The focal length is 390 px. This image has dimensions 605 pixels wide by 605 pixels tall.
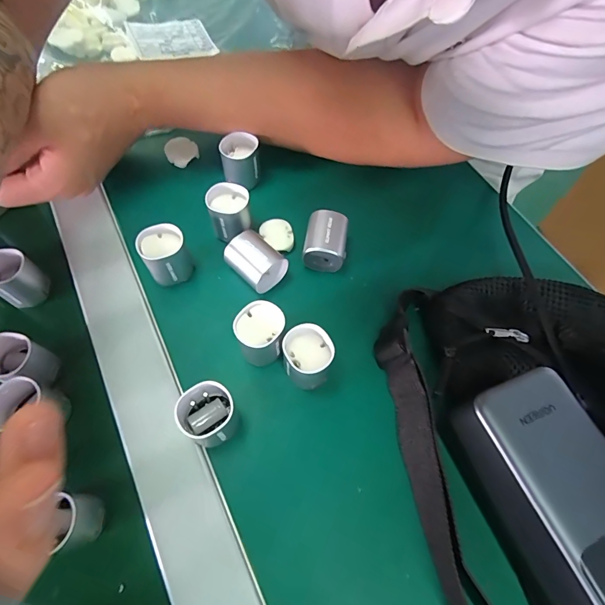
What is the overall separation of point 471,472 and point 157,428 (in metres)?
0.186

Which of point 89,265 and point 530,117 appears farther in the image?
point 89,265

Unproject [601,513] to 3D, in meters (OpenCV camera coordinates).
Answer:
(0.134, 0.094, 0.175)

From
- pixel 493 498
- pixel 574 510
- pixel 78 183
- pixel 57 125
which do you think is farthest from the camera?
pixel 78 183

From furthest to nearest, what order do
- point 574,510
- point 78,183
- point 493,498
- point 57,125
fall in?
point 78,183, point 57,125, point 493,498, point 574,510

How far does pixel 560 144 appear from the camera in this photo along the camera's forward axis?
24.8cm

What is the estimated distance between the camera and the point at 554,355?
0.789ft

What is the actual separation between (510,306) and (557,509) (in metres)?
0.132

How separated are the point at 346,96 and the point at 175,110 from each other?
0.414 feet

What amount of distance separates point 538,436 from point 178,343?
0.217 metres

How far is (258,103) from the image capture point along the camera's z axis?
293 millimetres

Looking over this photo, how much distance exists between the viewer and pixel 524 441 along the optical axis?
0.620 ft

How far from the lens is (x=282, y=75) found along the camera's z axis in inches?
11.39

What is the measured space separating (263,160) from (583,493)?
11.77 inches

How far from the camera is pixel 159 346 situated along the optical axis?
26.6 centimetres

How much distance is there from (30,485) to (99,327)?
191 mm

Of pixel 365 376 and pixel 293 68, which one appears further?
pixel 293 68

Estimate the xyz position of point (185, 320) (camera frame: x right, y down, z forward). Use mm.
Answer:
(-82, 13, 276)

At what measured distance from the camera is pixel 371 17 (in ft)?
0.694

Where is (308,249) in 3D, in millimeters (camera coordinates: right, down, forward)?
(4, -37, 275)

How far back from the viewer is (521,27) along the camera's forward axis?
0.589ft

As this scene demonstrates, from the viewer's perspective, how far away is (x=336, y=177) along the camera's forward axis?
32.5 cm
